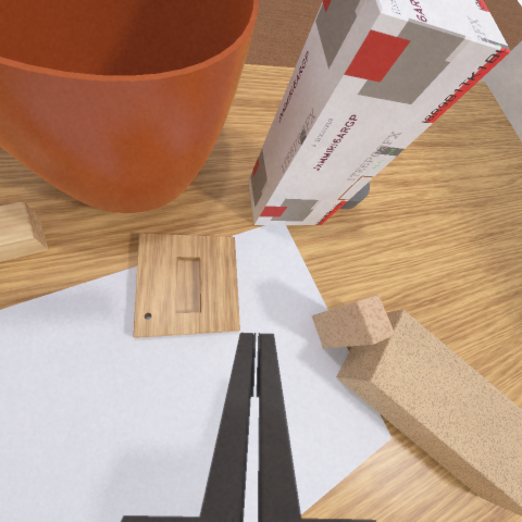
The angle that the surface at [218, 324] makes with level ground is 0°.
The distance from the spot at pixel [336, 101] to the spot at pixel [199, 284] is 6.9 in.
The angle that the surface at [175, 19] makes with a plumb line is 8°.
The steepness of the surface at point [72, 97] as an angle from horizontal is 89°.
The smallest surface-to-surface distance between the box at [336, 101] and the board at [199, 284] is 1.2 in.
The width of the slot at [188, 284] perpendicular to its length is 0.8 in.
